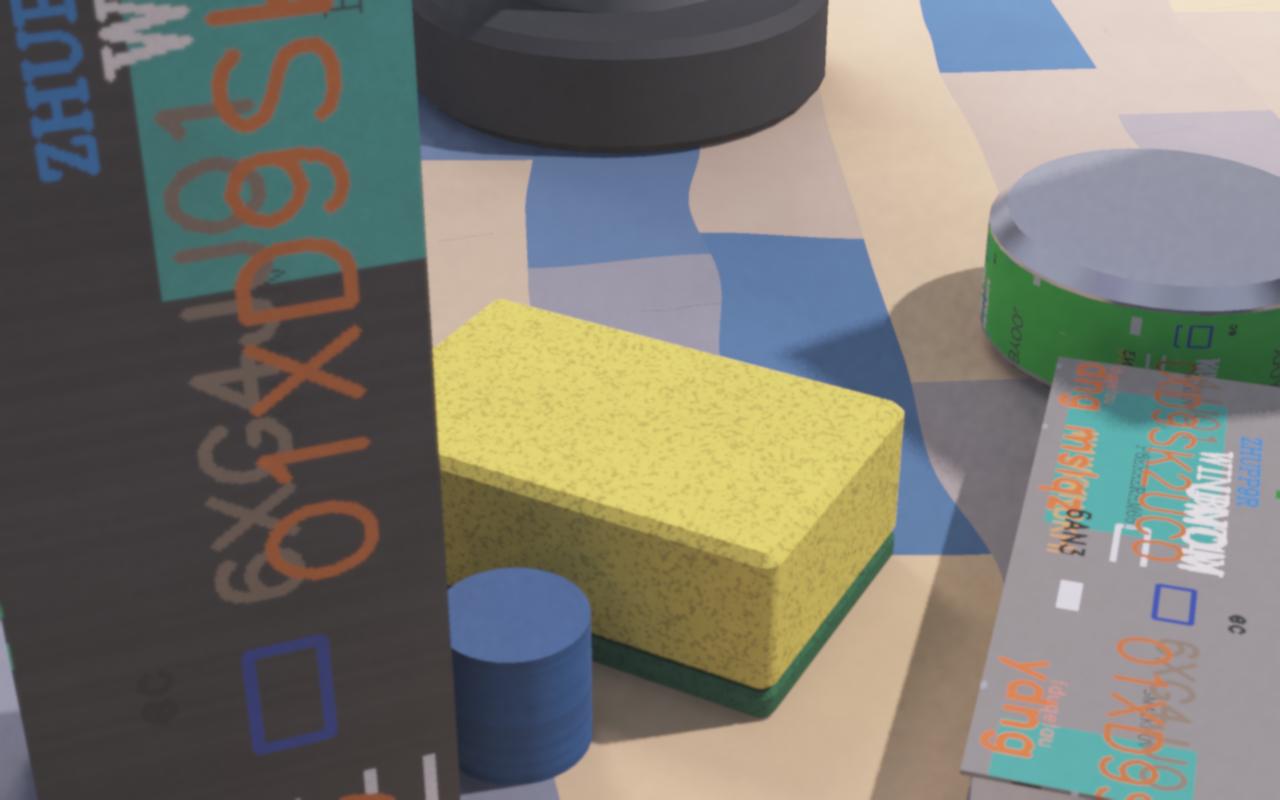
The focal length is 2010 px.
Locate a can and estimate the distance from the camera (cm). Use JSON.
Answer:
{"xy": [1137, 266], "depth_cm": 46.1}

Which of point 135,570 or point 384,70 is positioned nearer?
point 384,70

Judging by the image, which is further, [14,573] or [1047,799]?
[1047,799]

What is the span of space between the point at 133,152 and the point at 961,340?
289mm

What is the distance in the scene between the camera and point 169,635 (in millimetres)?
290

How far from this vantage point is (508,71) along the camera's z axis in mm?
593

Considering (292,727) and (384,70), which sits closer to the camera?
(384,70)

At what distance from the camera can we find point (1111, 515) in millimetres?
394

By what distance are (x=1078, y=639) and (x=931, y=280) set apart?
0.610 feet

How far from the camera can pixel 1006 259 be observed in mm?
477

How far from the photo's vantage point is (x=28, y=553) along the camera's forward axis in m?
0.28

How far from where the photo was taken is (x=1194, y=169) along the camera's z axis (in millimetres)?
507

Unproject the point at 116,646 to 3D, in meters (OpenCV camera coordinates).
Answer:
(-0.075, 0.035, 0.288)

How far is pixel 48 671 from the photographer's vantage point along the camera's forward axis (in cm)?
28.6

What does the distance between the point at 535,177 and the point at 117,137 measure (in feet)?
1.11

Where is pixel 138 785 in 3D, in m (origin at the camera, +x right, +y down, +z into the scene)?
(-0.075, 0.058, 0.301)

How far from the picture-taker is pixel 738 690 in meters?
0.38

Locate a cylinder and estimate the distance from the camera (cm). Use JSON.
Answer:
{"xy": [520, 675], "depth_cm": 34.9}

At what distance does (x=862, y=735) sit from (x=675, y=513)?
0.178 ft
